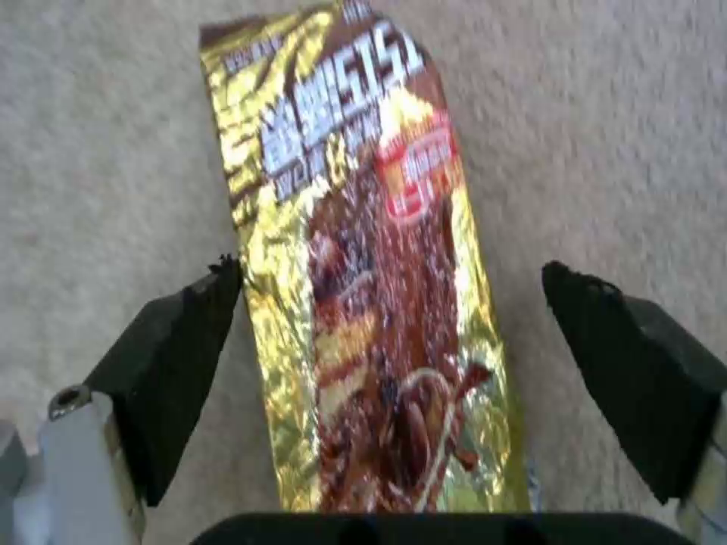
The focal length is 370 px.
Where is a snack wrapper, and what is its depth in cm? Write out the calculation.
Pixel: (375, 271)
Edge pixels: (244, 290), (478, 247)
Size in the image = √((478 - 244)² + (290 - 247)²) = 238 px
True size ≈ 7.5 cm
Depth = focal length · true size / size in the image = 370 · 7.5 / 238 = 11.7 cm
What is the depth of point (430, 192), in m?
0.119
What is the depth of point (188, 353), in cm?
9.1
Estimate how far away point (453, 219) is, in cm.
11.8
